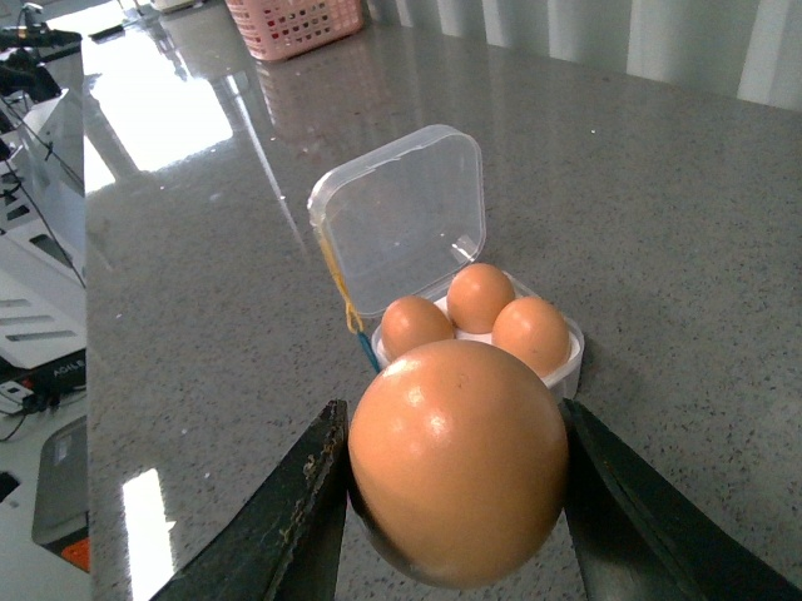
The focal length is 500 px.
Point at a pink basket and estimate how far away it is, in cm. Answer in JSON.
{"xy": [293, 24], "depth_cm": 98.7}
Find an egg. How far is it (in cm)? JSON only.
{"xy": [456, 462], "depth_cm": 7.9}
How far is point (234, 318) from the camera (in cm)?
41.0
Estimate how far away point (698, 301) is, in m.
0.312
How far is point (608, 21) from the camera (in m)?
0.609
